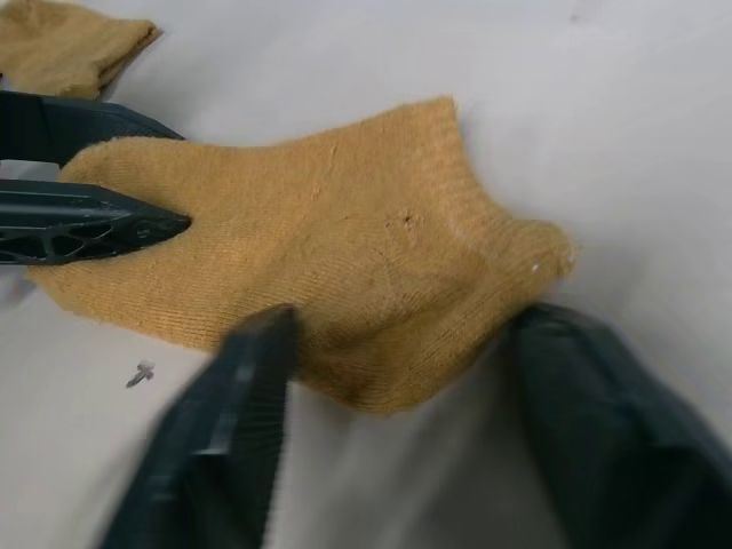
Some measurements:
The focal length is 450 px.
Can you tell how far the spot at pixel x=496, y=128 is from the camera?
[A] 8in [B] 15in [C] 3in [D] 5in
D
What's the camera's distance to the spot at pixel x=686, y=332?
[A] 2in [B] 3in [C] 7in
B
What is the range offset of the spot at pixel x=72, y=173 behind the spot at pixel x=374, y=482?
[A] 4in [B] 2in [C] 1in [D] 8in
B
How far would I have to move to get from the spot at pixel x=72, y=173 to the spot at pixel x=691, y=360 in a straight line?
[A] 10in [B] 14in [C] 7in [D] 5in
C
